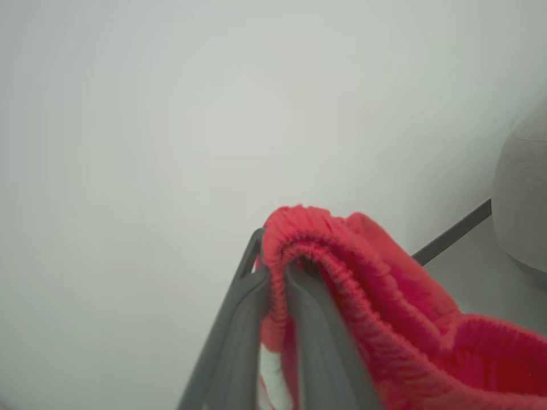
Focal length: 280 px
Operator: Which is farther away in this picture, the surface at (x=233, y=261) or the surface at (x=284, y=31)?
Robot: surface at (x=233, y=261)
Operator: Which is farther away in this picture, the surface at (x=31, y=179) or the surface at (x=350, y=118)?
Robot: surface at (x=350, y=118)
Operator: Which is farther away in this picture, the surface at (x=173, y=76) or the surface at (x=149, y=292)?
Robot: surface at (x=149, y=292)
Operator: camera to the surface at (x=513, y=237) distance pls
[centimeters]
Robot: 44.4
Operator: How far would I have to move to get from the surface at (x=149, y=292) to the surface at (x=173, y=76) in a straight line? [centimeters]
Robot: 38.2
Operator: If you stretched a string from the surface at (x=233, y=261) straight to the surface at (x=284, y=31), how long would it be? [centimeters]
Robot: 43.2
